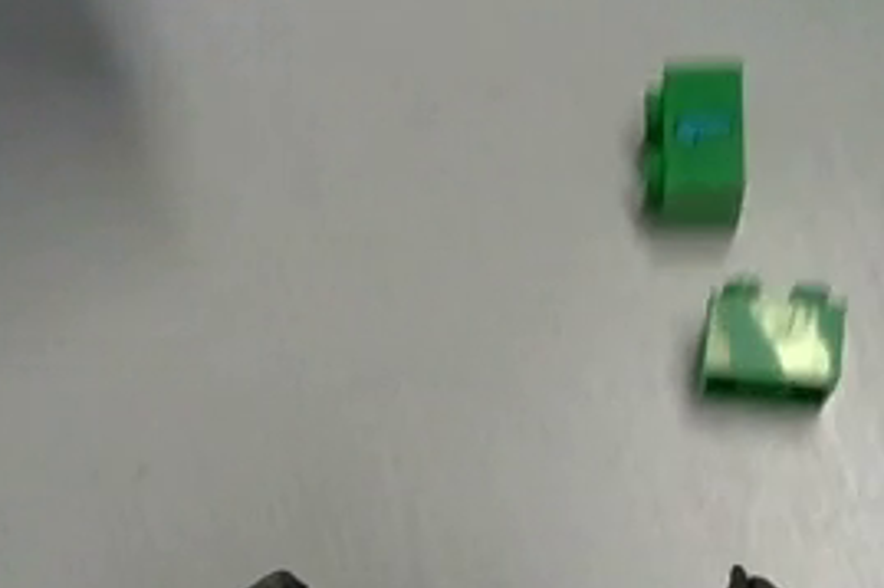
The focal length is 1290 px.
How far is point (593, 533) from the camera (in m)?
0.325
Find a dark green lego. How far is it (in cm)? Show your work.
Location: (698, 100)
Endpoints: (693, 67), (693, 225)
Apparent span = 225 - 67 = 158 px
Physical span ≈ 3.8 cm
Distance from the camera = focal length × physical span / apparent span = 1290 × 3.8 / 158 = 31.0 cm
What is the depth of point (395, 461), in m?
0.331
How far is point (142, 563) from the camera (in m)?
0.331
